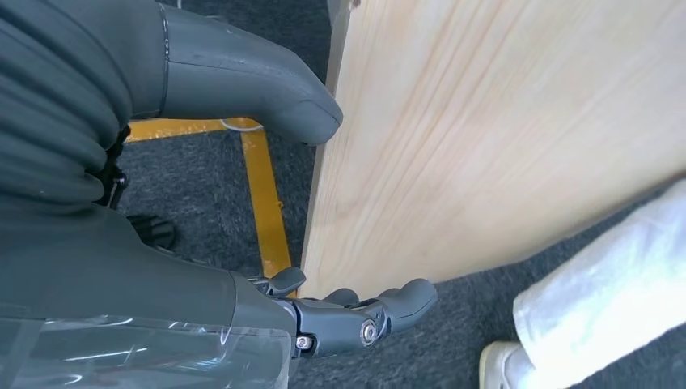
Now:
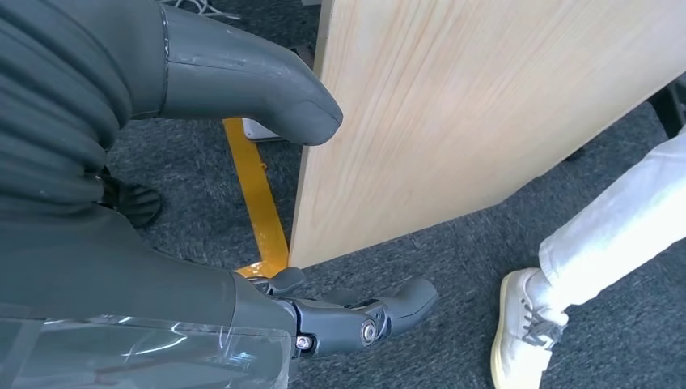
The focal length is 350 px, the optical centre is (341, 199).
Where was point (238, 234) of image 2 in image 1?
[247, 273]
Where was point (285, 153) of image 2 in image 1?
[303, 193]
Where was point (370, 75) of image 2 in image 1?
[378, 162]
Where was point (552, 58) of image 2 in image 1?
[585, 141]
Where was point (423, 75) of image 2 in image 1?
[438, 160]
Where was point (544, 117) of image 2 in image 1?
[574, 190]
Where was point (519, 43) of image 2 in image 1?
[547, 129]
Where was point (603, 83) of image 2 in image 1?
[643, 161]
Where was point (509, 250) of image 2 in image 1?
hidden
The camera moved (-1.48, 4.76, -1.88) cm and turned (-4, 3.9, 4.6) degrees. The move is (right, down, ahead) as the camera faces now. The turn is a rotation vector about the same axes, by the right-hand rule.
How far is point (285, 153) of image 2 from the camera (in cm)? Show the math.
Match in image 1: (303, 193)
Lens distortion: small
Corrected for the turn = (303, 193) rotated by (4, -3.9, -4.6) degrees = (277, 172)
Disparity in y = 172 - 153 = 19 px
Pixels from centre = 172 - 199 = -27 px
Depth = (focal length * move down - pixels from centre * move ahead) / disparity = (350 * 4.76 - (-27) * (-1.88)) / 19 = (1666 - 50.76) / 19 = 1615.24 / 19 = 85.0 cm
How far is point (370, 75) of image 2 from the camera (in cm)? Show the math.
Match in image 1: (378, 162)
Lens distortion: small
Corrected for the turn = (378, 162) rotated by (4, -3.9, -4.6) degrees = (350, 135)
Disparity in y = 135 - 75 = 60 px
Pixels from centre = 135 - 199 = -64 px
Depth = (focal length * move down - pixels from centre * move ahead) / disparity = (350 * 4.76 - (-64) * (-1.88)) / 60 = (1666 - 120.32) / 60 = 1545.68 / 60 = 25.8 cm
